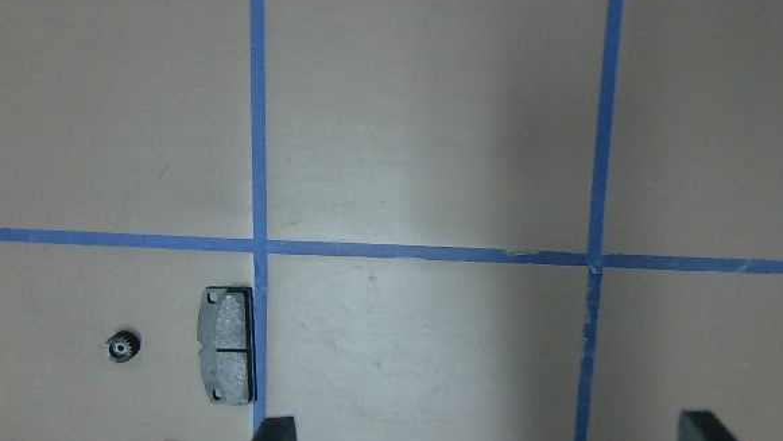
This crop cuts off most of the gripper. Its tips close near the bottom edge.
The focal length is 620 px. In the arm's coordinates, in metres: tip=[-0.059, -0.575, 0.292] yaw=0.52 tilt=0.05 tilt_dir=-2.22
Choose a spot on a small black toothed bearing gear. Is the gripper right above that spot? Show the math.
Small black toothed bearing gear: at (124, 345)
Where the gripper would land: (469, 231)
Error right in the picture: about -0.258 m
Error up in the picture: about -0.085 m
Picture right, in the arm's axes = (cos(yaw), sin(yaw)) = (cos(0.52), sin(0.52)) = (0.868, 0.497)
Picture up, in the arm's axes = (-sin(yaw), cos(yaw)) = (-0.497, 0.868)
Move = error right * picture right + error up * picture up = -0.258 * (0.868, 0.497) + (-0.085) * (-0.497, 0.868) = (-0.182, -0.202) m
Target = tip + move = (-0.059, -0.575) + (-0.182, -0.202) = (-0.241, -0.777) m
Length of the move = sqrt((-0.182)^2 + (-0.202)^2) = 0.272 m
Lined up (within 0.02 m)? 0.272 >= 0.02, so no
